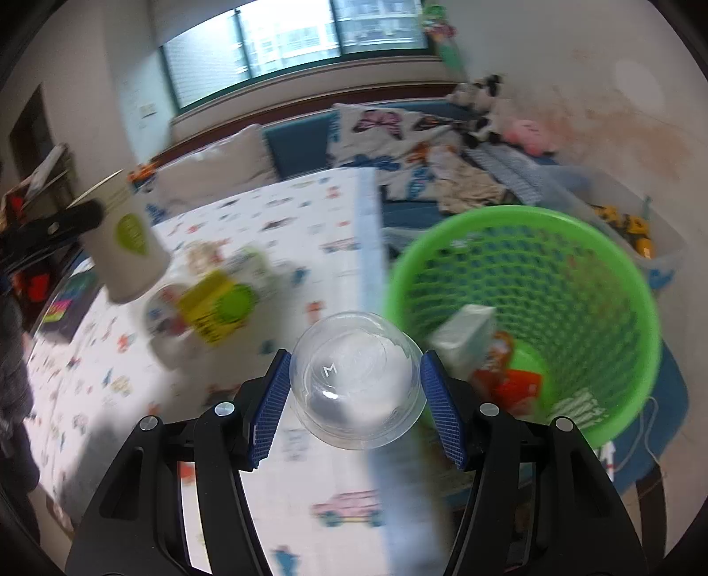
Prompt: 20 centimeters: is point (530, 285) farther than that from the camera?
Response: yes

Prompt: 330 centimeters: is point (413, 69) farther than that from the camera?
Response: no

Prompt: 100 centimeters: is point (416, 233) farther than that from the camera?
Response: no

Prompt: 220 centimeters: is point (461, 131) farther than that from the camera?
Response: no

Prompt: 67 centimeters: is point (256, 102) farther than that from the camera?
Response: yes

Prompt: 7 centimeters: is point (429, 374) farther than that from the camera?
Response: yes

